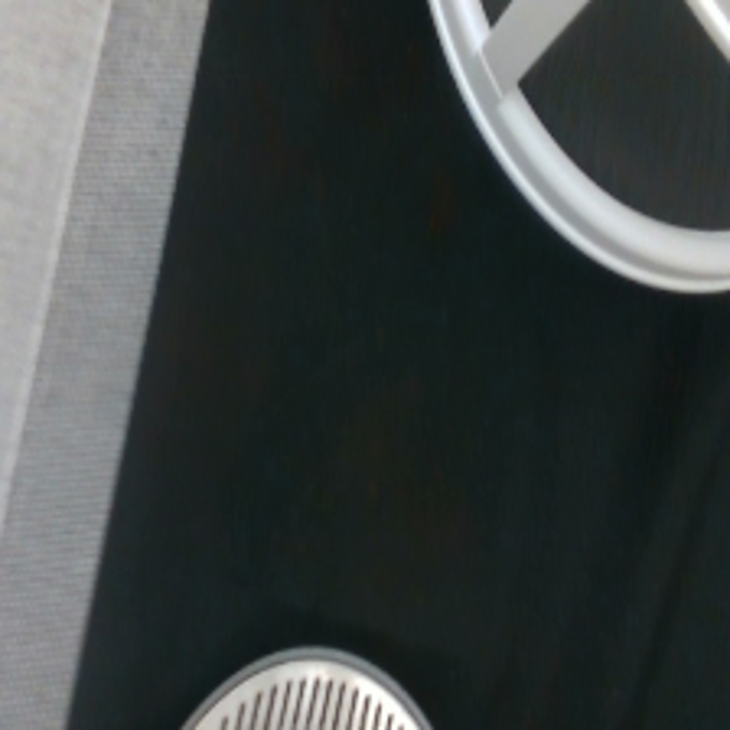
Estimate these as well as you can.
Give the depth of pixel x=607, y=457 relative to the camera. [cm]
41

Camera-to-pixel x=27, y=689 range? [cm]
34

What distance separates the ribbed disc at pixel x=307, y=702 from pixel x=607, y=457? [cm]
17

Give me the range from the camera to the ribbed disc at pixel x=307, y=702. [cm]
34

What's the camera depth reading for pixel x=154, y=676? [cm]
35

Estimate depth: pixel x=555, y=699. [cm]
39

Along the viewing direction, how far away is pixel x=164, y=379? [cm]
36

Range to pixel x=11, y=255? [cm]
35

